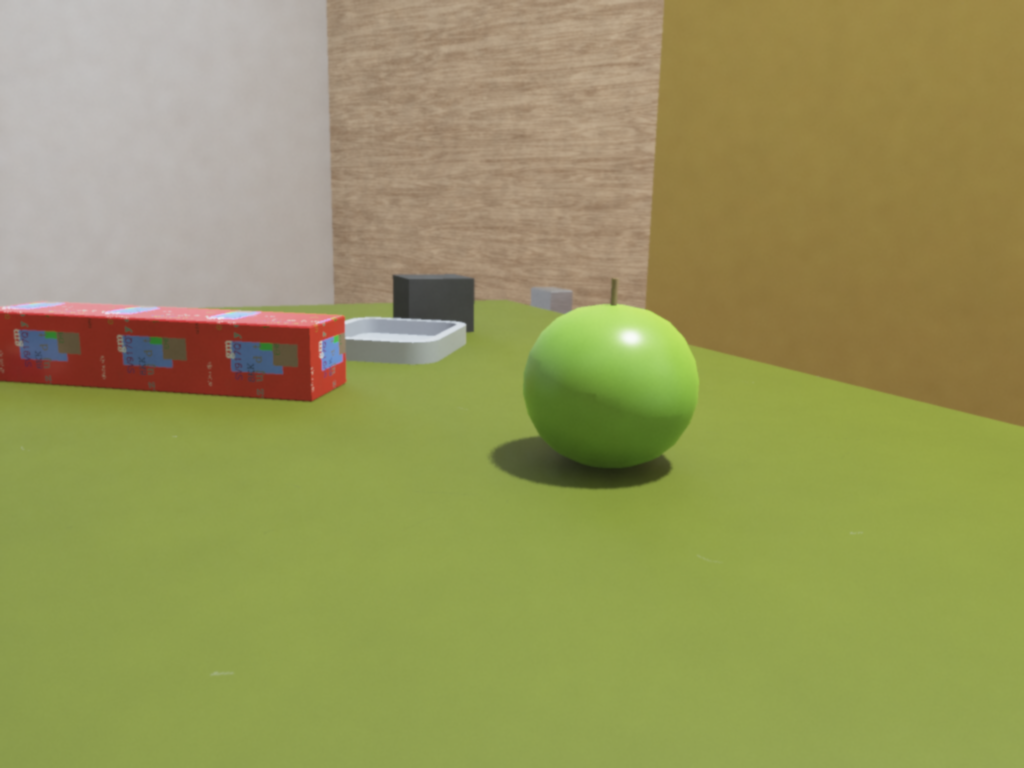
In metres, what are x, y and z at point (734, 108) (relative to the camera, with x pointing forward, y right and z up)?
(0.795, 0.233, 0.289)

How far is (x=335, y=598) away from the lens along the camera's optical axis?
0.183 m

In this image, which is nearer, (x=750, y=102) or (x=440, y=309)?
(x=440, y=309)

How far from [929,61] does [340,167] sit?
3233mm

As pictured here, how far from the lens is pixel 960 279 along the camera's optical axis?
0.589m

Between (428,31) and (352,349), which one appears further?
(428,31)

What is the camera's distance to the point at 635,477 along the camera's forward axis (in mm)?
275

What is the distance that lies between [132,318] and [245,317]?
0.177 feet

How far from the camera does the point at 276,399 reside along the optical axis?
37.6 centimetres

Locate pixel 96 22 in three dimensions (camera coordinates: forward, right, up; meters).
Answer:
(2.566, -1.407, 1.224)

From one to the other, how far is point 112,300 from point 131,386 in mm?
2683

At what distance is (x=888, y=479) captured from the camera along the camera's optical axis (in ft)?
0.917

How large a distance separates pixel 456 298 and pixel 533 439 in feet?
0.986

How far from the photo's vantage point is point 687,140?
0.866 metres

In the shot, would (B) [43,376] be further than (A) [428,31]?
No

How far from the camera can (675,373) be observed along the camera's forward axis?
0.854ft

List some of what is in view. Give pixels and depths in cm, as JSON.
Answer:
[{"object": "tray", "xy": [402, 348], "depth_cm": 47.2}, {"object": "box", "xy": [173, 349], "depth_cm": 37.9}]

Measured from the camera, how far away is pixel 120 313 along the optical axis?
1.291 feet
